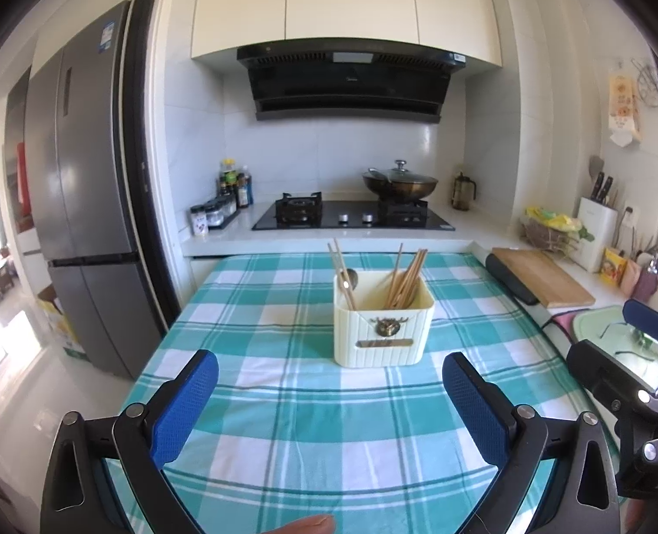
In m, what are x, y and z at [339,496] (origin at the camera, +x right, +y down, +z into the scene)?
(0.013, 0.276, 0.236)

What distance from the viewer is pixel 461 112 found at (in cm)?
112.2

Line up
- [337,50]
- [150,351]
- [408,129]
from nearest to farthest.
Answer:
[337,50] → [150,351] → [408,129]

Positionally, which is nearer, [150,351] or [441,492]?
[441,492]

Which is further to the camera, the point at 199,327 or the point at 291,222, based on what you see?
the point at 291,222

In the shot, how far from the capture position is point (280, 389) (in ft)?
1.300

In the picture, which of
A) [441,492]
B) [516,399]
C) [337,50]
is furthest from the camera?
[337,50]

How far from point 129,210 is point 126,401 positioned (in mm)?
662

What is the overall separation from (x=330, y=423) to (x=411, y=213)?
878 millimetres

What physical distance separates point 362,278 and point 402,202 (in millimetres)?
647

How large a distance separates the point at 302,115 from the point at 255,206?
498 millimetres

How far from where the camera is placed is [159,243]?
76.6cm

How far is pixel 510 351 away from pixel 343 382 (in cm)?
34.8

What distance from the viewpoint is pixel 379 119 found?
3.836 ft

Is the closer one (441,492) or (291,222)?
(441,492)

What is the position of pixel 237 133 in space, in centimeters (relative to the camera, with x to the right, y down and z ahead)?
(-46.0, -68.0, 118.4)

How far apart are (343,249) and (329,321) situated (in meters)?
0.338

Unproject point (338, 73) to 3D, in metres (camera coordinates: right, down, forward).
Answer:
(0.040, -0.816, 0.917)

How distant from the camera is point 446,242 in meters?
0.835

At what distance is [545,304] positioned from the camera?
45.7 centimetres

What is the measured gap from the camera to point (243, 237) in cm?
86.9

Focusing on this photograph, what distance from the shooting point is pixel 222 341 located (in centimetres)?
49.4

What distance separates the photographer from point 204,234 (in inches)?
35.26
